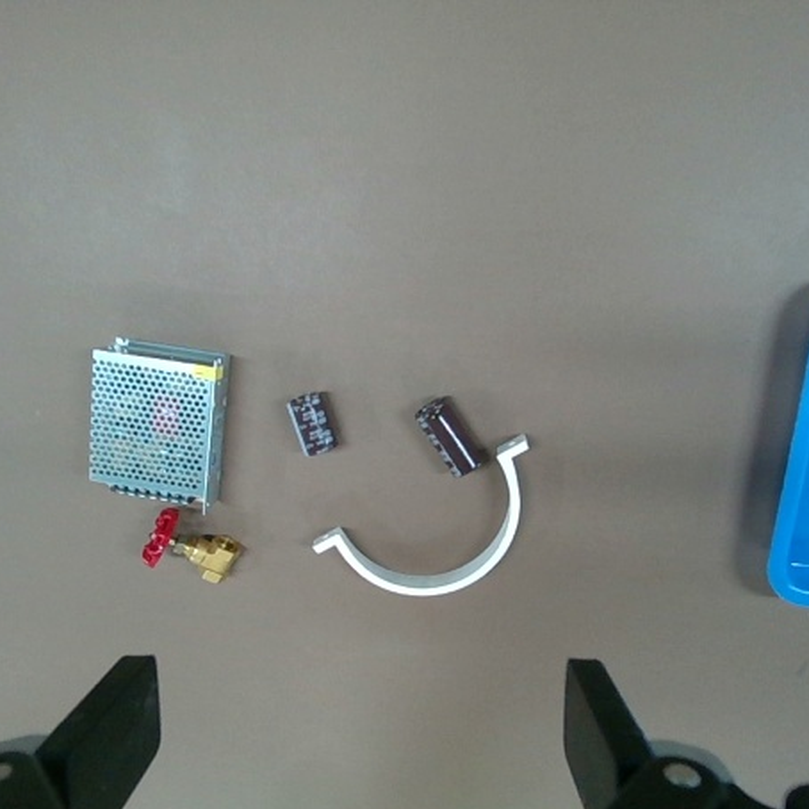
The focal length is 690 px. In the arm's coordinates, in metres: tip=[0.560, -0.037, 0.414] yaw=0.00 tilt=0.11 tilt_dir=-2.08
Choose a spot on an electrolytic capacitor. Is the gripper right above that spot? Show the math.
Electrolytic capacitor: pixel (449, 437)
Spot straight below the gripper: (419, 420)
Gap right in the image ≈ 0.024 m
Gap up in the image ≈ -0.013 m
Image right, in the arm's axes = (cos(yaw), sin(yaw)) = (cos(0.00), sin(0.00)) = (1.000, 0.000)
Image up, in the arm's axes = (-sin(yaw), cos(yaw)) = (0.000, 1.000)
Move = gap right · image right + gap up · image up = 0.024 · (1.000, 0.000) + (-0.013) · (0.000, 1.000) = (0.024, -0.013) m
Target = tip + move = (0.560, -0.037) + (0.024, -0.013) = (0.584, -0.050) m
Distance to move = √(0.024² + (-0.013)²) = 0.027 m
Lined up (within 0.02 m)? 0.027 ≥ 0.02, so no
